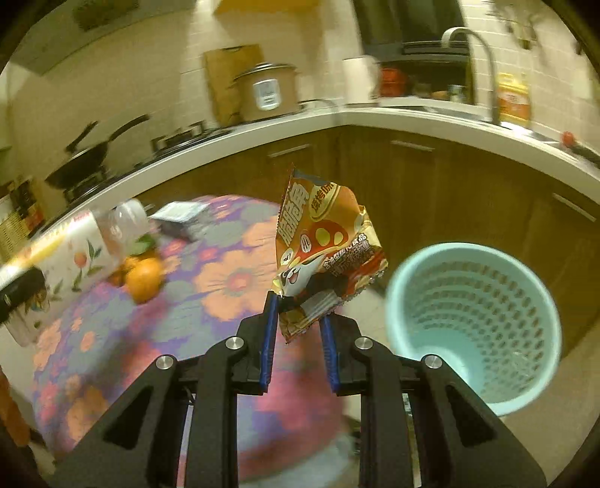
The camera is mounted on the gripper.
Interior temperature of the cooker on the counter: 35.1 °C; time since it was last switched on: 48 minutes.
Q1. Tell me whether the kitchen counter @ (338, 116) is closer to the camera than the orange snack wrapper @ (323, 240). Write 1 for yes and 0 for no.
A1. 0

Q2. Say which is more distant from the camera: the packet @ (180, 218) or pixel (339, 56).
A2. pixel (339, 56)

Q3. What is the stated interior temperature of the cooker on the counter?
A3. The stated interior temperature of the cooker is 35.1 °C.

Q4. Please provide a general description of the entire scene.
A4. The photo shows a kitchen with a curved counter, wooden cabinets, a sink and a black pan on the stove. In the foreground, a black gripper holds a colourful wrapper beside a table covered with a floral cloth, on which there are orange fruits. A pale blue perforated basket stands on the floor to the right.

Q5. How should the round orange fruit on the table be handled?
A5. Grasp gently to avoid bruising.

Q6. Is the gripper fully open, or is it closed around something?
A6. The gripper is partly closed, with a wrapper held between its jaws.

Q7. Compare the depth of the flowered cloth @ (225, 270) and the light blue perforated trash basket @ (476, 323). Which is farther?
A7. the light blue perforated trash basket

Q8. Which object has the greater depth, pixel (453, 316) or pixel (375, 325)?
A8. pixel (375, 325)

